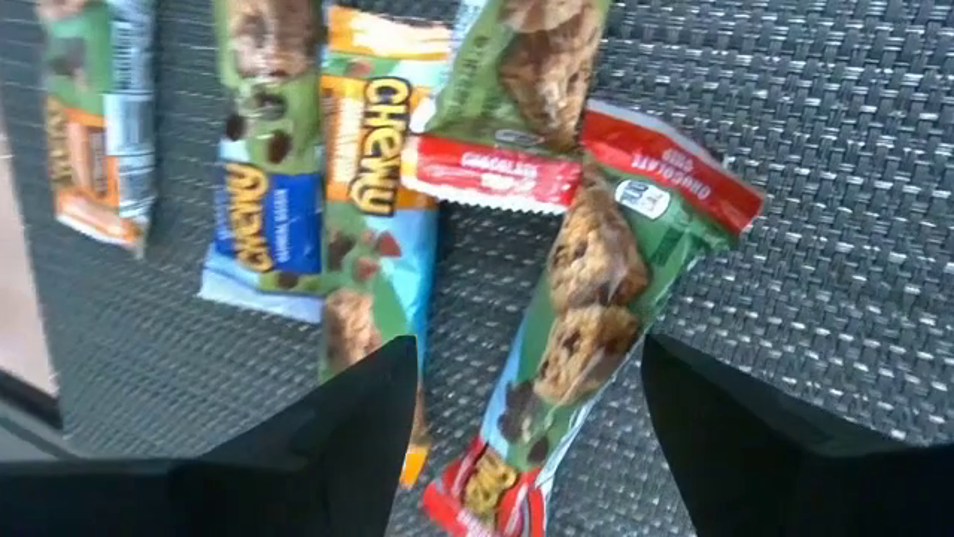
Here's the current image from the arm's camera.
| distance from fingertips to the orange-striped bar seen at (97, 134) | 5.8 inches |
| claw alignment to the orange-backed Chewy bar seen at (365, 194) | 1.6 inches to the left, then 1.2 inches up |
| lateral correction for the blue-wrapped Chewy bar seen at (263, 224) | left |
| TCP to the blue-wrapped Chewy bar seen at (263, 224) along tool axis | 1.3 inches |
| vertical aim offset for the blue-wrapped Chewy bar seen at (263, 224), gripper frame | 0.8 inches up |
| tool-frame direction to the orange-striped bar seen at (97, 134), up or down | up |
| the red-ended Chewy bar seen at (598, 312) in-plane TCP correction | 0.6 inches to the right, then 0.4 inches up |
